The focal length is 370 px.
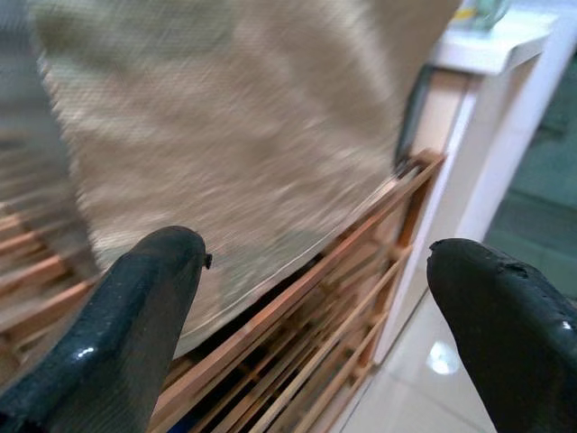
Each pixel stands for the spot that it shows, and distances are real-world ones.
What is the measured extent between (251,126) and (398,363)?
2.960ft

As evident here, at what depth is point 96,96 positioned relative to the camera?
139 mm

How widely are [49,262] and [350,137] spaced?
0.245 meters

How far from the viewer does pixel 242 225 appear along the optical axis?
241 mm

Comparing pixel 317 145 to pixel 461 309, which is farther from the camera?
pixel 317 145

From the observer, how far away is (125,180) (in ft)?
0.532

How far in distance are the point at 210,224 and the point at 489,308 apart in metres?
0.168

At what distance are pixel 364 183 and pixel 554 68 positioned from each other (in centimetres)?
78.7

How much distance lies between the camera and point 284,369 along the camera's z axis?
0.488m

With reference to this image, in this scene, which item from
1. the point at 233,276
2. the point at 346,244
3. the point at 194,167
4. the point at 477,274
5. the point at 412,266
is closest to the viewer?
the point at 477,274

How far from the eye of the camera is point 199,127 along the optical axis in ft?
0.602

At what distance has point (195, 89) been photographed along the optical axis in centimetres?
17.2

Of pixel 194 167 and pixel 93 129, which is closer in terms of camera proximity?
pixel 93 129

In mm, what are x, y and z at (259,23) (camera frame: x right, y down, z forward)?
(-15, -97, 187)

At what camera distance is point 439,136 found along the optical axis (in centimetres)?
54.9

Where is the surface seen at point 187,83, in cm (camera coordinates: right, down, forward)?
(-4.7, -5.9, 16.7)

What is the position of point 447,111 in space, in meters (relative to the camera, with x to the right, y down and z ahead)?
(0.231, -0.146, 0.528)

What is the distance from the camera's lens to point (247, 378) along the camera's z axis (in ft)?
1.378

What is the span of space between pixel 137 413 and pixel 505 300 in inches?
2.89

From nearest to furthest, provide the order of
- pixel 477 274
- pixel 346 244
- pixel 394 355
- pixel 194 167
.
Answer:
pixel 477 274 < pixel 194 167 < pixel 346 244 < pixel 394 355

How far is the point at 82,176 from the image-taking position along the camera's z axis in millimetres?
147

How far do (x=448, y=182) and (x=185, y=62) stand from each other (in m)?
0.576

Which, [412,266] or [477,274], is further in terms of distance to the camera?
[412,266]
